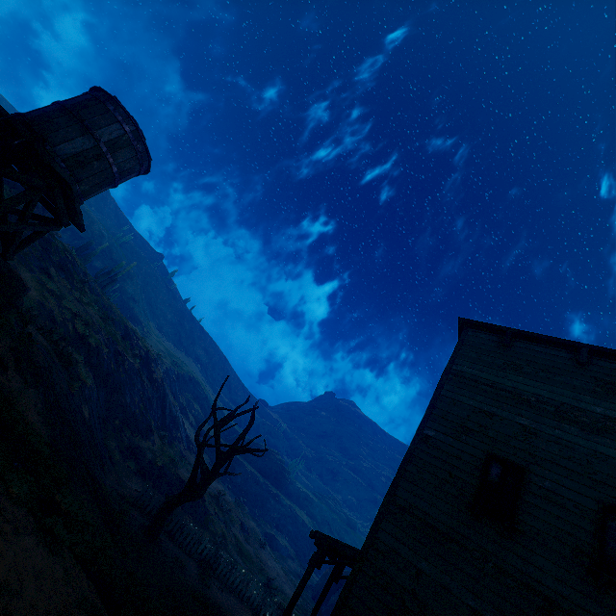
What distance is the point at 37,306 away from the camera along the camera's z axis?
15.8 meters

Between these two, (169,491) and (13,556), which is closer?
(13,556)

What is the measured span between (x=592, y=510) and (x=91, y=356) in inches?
886

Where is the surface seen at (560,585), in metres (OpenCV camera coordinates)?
(4.51, 4.96, 5.50)

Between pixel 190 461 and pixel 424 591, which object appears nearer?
pixel 424 591

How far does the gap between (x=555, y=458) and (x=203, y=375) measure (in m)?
80.4

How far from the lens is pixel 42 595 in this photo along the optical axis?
407cm

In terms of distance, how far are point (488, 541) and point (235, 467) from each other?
151 feet

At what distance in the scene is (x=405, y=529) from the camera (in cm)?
673

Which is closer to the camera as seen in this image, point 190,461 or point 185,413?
point 190,461

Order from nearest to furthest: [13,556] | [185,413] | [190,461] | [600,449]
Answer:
[13,556] → [600,449] → [190,461] → [185,413]

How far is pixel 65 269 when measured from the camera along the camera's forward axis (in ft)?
71.4

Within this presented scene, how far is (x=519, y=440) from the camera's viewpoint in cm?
738

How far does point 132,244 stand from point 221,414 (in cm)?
4593

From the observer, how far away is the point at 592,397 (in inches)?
299

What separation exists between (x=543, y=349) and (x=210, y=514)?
76.0 ft

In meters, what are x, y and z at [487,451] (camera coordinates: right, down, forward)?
(4.28, 3.43, 7.35)

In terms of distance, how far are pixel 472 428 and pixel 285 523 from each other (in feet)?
161

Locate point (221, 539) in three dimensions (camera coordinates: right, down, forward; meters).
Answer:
(-5.87, 15.77, 20.98)

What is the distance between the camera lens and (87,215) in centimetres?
5178

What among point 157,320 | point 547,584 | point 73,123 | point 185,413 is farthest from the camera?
point 157,320

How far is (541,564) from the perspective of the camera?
5754mm

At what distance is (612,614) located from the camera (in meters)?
5.10
